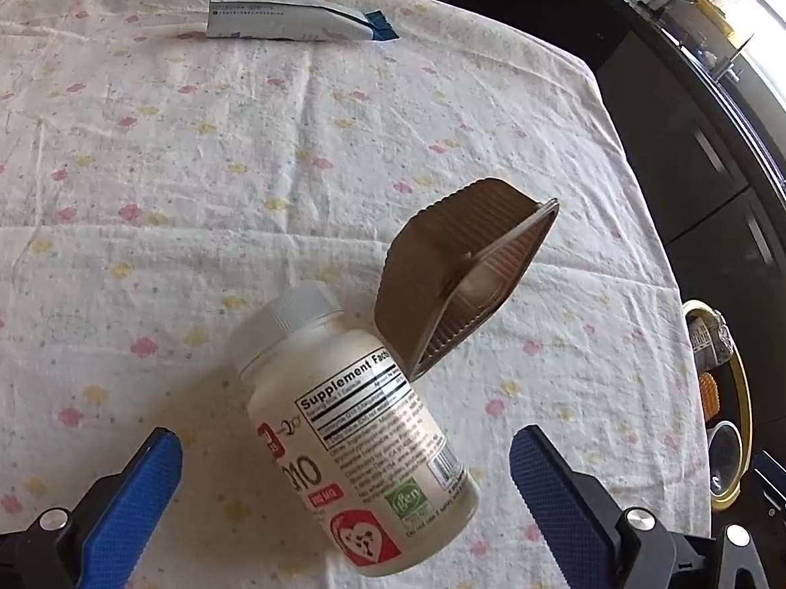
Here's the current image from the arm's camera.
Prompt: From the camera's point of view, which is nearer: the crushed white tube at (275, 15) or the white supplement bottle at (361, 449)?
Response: Going with the white supplement bottle.

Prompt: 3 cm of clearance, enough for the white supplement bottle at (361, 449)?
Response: no

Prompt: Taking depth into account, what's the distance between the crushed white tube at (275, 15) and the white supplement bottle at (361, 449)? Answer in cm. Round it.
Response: Roughly 25 cm in a straight line.

